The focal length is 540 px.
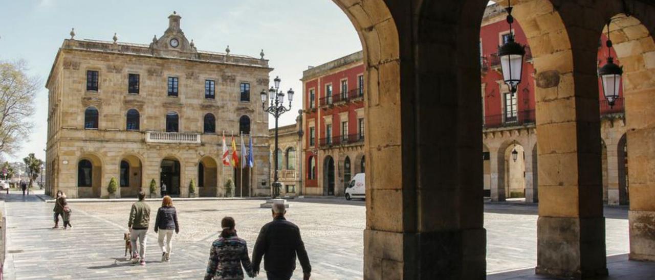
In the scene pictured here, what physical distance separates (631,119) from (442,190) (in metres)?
4.89

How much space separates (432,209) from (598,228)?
3.03m

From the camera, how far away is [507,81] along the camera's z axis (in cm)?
683

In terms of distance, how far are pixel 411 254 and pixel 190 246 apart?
7.80 m

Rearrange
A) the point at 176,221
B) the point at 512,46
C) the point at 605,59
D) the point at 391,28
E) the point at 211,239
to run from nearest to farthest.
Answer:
the point at 391,28
the point at 512,46
the point at 176,221
the point at 211,239
the point at 605,59

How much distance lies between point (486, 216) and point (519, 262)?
1127 centimetres

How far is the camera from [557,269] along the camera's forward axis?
7.19 m

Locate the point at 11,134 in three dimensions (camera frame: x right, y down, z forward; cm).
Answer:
(-2535, -43, 4359)

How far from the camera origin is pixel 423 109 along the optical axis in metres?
5.68

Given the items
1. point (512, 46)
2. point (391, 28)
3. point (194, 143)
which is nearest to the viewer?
point (391, 28)

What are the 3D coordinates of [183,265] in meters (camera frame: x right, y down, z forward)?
(-2.48, 2.17, 9.38)

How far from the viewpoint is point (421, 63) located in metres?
5.72

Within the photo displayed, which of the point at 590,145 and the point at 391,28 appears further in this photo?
the point at 590,145

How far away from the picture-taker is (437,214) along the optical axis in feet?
18.6

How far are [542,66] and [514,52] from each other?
1.14 metres

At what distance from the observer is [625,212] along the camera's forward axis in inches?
860

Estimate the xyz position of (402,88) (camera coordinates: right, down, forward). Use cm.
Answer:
(78, -53, 566)

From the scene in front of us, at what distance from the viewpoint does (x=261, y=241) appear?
5.07 meters

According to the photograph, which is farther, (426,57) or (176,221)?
(176,221)

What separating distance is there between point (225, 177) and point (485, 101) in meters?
22.7

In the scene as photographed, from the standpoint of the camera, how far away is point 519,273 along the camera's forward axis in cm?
771

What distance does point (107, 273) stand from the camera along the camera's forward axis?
28.8ft

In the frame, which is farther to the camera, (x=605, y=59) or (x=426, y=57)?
(x=605, y=59)
